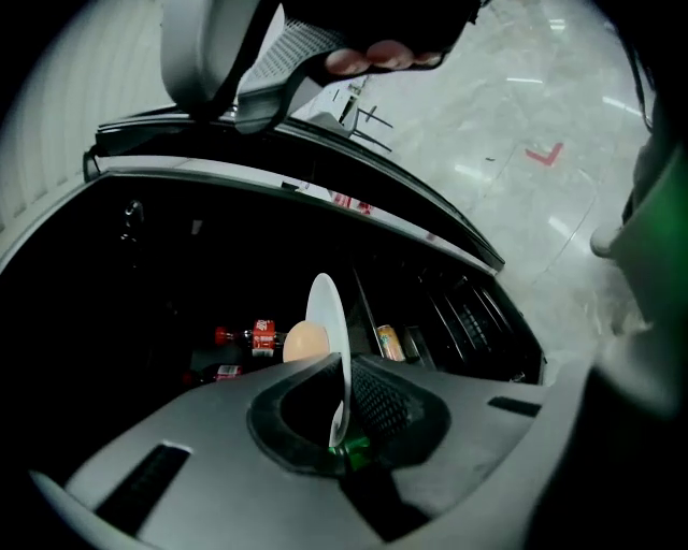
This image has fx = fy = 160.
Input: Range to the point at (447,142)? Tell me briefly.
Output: The z-distance from the camera to the point at (447,142) is 0.790 metres.
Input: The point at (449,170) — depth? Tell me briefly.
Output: The depth of the point at (449,170) is 0.810 metres.
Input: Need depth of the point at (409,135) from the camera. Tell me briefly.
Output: In camera coordinates, the point at (409,135) has a depth of 1.119 metres.
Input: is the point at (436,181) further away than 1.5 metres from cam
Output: No
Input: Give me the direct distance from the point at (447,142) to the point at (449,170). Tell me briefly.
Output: Straight-line distance, the point at (447,142) to the point at (449,170): 0.226 metres.
